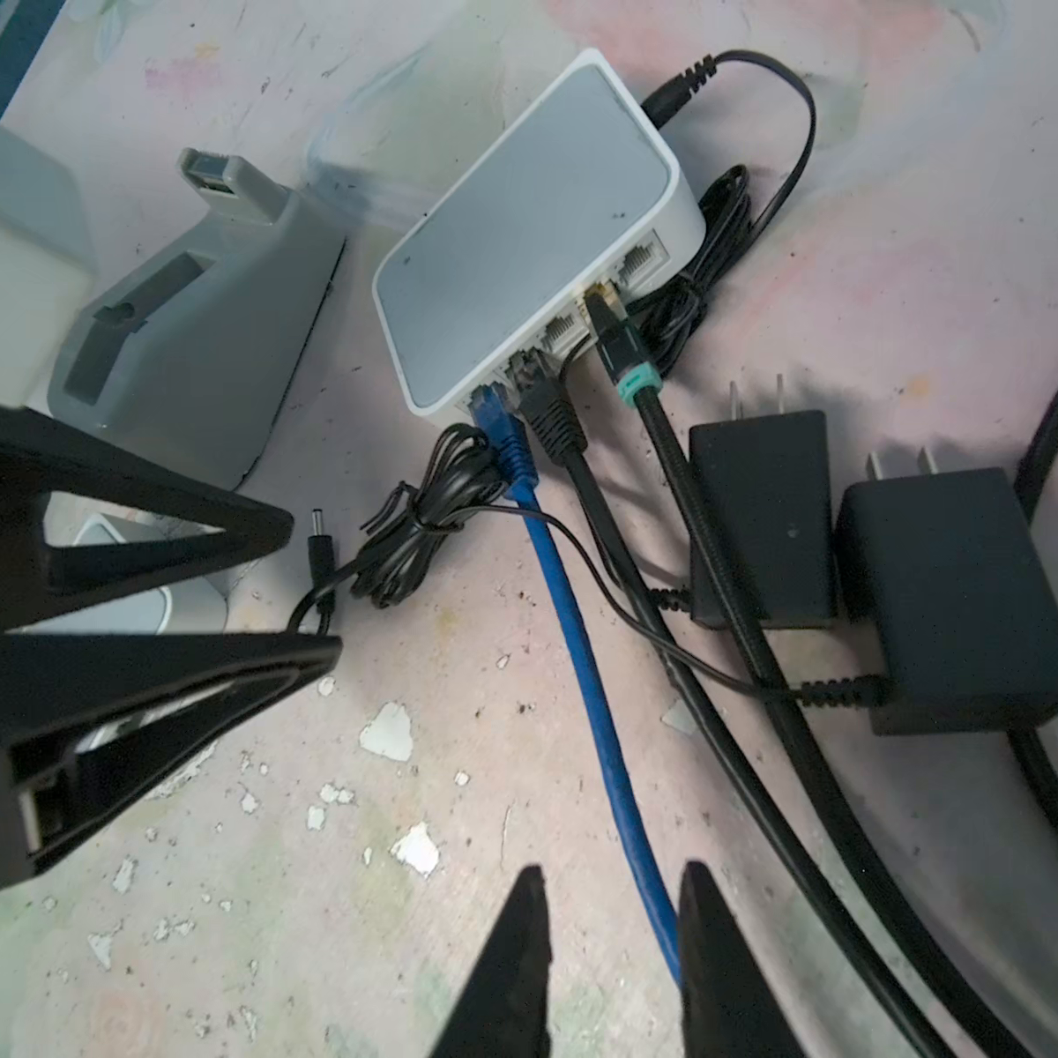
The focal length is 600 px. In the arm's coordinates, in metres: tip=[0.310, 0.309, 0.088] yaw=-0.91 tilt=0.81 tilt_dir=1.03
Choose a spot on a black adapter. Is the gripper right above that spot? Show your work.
Black adapter: at (763, 460)
Going straight down, the gripper lands at: (694, 826)
Gap right in the image ≈ 0.027 m
Gap up in the image ≈ 0.084 m
Image right, in the arm's axes = (cos(yaw), sin(yaw)) = (cos(-0.91), sin(-0.91)) = (0.614, -0.790)
Image up, in the arm's axes = (-sin(yaw), cos(yaw)) = (0.790, 0.614)
Move = gap right * image right + gap up * image up = 0.027 * (0.614, -0.790) + 0.084 * (0.790, 0.614) = (0.083, 0.030) m
Goal = tip + move = (0.310, 0.309) + (0.083, 0.030) = (0.393, 0.339) m
Length of the move = sqrt(0.083^2 + 0.030^2) = 0.088 m
Lined up (within 0.02 m)? 0.088 >= 0.02, so no
